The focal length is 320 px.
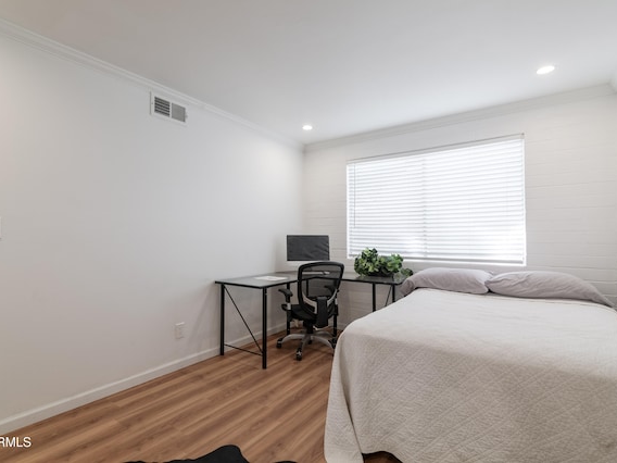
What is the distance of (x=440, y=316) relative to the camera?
2.18m

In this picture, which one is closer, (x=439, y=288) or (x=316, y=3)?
(x=316, y=3)

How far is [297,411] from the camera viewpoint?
2.31m

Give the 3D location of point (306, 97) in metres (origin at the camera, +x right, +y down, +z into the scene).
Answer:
(-0.02, -1.33, 3.17)

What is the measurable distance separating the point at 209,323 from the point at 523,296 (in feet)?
9.81

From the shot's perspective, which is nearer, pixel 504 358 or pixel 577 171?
pixel 504 358

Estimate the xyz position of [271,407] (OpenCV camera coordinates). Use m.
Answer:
(-0.28, 1.30, 2.36)

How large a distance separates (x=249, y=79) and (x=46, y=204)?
1.85m

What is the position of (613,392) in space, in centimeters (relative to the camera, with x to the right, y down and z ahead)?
(120, 64, 128)

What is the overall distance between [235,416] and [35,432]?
4.13 feet

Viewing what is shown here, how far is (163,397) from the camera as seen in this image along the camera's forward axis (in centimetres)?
249

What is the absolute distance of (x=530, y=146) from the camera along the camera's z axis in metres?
3.28

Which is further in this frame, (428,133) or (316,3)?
(428,133)

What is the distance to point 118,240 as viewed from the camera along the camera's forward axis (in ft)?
8.52

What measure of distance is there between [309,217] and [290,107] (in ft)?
5.95

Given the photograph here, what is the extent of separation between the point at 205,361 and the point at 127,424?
1.14 metres

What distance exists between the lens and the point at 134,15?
199 centimetres

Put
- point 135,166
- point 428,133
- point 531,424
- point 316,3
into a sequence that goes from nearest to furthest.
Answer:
point 531,424 → point 316,3 → point 135,166 → point 428,133

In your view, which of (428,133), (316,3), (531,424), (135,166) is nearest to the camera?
(531,424)

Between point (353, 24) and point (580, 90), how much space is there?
7.98 feet

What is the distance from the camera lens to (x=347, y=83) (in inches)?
114

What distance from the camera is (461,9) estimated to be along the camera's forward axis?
1972 millimetres

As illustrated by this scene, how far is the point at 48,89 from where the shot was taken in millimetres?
2230
